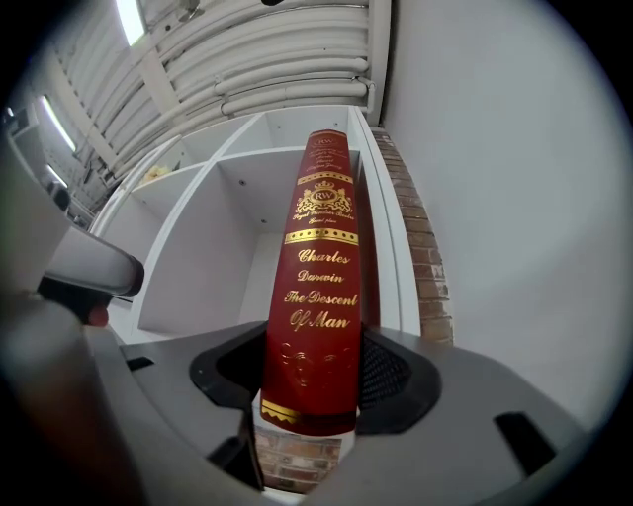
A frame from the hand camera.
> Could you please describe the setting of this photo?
It is an indoor space with white shelving and a white ceiling with exposed pipes.
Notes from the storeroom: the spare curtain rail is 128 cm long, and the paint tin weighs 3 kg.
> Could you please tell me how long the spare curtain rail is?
The spare curtain rail is 128 cm long.
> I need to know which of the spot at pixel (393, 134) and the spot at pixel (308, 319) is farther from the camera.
The spot at pixel (393, 134)
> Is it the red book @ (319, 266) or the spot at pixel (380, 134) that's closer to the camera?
The red book @ (319, 266)
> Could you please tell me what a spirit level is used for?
A spirit level is used to check whether a surface is perfectly horizontal or vertical.
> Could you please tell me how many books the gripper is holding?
The gripper is holding one book.
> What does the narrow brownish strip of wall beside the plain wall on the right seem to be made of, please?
It seems to be made of bricks.
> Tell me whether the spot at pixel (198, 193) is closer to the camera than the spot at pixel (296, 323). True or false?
False
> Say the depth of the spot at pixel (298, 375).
6.0 cm
